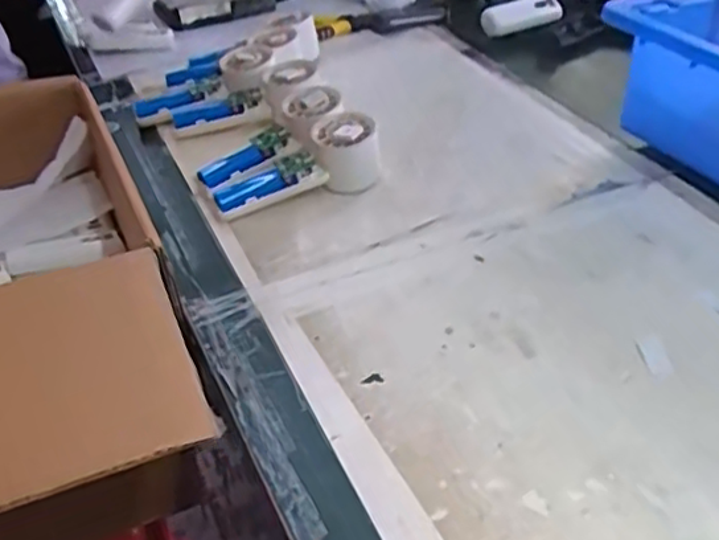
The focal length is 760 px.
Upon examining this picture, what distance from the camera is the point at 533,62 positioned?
2.984ft

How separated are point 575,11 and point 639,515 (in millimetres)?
710

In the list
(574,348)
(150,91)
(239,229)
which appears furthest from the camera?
(150,91)

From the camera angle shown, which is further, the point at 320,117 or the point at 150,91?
the point at 150,91

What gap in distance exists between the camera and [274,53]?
2.526 ft

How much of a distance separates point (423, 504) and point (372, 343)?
5.17 inches

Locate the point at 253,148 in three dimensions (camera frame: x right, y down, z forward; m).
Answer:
(-0.097, -0.111, 0.692)

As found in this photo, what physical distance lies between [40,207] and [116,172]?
0.084 metres

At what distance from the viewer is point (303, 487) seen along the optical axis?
0.442 m

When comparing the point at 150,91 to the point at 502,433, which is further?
the point at 150,91

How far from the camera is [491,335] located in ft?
1.759

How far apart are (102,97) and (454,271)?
19.96 inches

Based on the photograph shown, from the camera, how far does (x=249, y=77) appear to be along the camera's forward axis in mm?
764

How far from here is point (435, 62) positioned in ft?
2.878

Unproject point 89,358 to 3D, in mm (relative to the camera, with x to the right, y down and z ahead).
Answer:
(-187, 61, 519)

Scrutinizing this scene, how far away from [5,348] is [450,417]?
0.967 ft

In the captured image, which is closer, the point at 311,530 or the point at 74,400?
the point at 311,530

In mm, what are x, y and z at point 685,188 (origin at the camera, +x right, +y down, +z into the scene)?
(283, -71, 673)

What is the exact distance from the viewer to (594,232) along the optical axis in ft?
2.014

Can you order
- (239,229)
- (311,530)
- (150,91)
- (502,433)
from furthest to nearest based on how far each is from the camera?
1. (150,91)
2. (239,229)
3. (502,433)
4. (311,530)

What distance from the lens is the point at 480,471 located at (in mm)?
446

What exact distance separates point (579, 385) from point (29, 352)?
14.37 inches

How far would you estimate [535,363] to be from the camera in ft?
1.684
